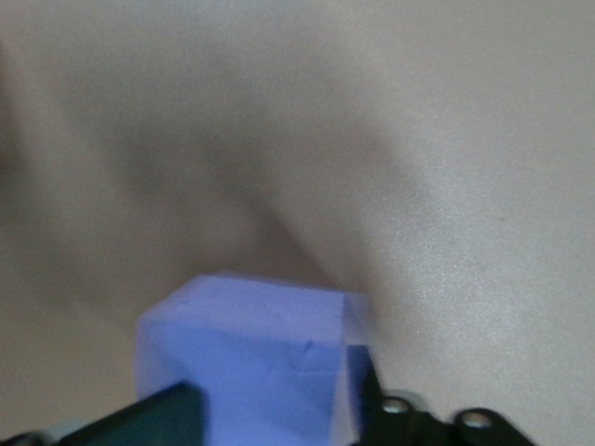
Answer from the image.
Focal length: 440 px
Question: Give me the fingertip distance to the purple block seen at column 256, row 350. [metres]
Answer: 0.047

